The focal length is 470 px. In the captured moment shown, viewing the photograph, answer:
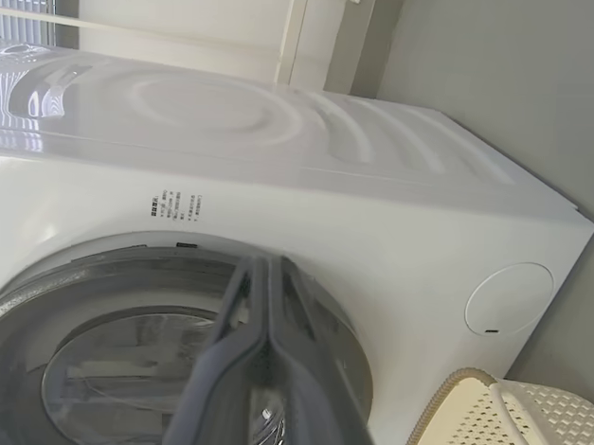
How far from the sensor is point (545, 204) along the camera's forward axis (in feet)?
1.720

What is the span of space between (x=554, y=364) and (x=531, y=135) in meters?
0.293

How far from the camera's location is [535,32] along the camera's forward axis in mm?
669

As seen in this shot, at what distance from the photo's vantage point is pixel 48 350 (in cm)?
47.1

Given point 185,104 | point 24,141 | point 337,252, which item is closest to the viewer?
point 24,141

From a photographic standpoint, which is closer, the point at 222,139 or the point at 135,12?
the point at 222,139

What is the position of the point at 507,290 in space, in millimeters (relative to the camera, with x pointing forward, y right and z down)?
(545, 232, 74)

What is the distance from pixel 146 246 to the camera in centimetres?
41.7

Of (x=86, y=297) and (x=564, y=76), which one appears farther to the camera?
(x=564, y=76)

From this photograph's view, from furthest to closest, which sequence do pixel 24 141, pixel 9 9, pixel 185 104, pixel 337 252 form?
pixel 9 9, pixel 185 104, pixel 337 252, pixel 24 141

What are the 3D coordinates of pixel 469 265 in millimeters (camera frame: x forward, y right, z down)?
(518, 182, 45)

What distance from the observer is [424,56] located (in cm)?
94.2

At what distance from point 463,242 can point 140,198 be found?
327 millimetres

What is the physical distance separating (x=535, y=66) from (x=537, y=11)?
0.082 metres

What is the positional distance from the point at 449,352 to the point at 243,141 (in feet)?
1.154

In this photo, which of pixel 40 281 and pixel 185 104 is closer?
pixel 40 281

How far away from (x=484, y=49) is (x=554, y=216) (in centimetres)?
38.0

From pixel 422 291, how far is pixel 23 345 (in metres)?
0.418

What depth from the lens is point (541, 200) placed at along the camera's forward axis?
0.530m

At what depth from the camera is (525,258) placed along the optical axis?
526 millimetres

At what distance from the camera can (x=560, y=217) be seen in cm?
51.3

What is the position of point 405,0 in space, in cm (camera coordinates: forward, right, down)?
(103.0, 24.2, -49.5)

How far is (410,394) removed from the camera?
24.33 inches
